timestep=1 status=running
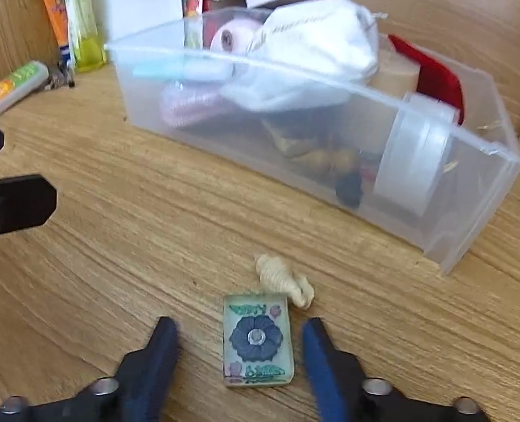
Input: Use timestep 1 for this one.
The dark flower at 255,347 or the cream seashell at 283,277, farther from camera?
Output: the cream seashell
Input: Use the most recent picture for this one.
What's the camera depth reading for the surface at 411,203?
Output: roughly 146 millimeters
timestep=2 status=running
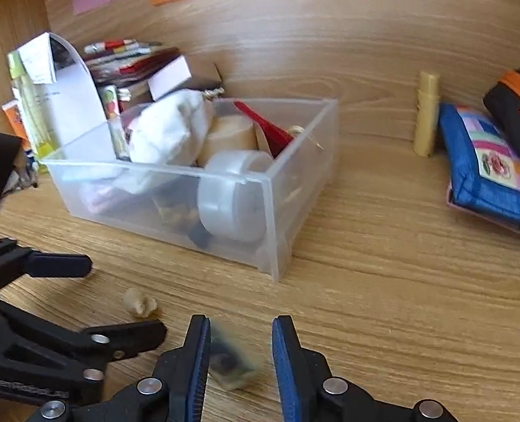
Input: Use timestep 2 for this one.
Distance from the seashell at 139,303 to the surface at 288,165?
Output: roughly 125 millimeters
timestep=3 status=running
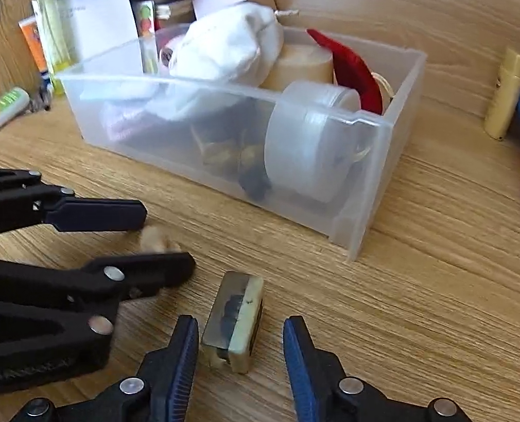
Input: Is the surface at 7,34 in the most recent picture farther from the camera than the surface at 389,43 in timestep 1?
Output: yes
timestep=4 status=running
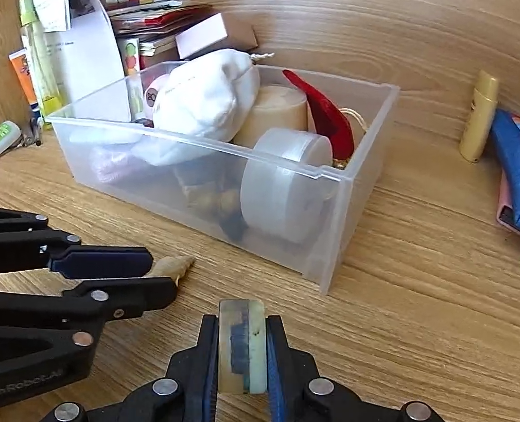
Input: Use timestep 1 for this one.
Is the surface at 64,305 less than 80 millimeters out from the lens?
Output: no
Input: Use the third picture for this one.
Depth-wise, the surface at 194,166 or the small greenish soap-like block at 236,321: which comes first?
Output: the small greenish soap-like block at 236,321
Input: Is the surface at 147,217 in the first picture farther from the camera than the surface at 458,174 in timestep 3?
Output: no
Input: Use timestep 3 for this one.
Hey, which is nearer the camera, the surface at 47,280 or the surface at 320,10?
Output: the surface at 47,280
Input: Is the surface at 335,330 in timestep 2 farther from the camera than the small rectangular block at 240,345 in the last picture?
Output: yes
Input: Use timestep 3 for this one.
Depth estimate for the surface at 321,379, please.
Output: roughly 78 millimeters
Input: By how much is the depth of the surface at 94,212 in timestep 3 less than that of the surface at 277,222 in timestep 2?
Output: 36 millimeters
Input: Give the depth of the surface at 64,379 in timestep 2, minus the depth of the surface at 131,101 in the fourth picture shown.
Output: -214 millimeters
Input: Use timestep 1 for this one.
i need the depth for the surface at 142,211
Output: roughly 173 millimeters
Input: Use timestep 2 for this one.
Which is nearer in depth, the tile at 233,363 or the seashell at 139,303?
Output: the tile
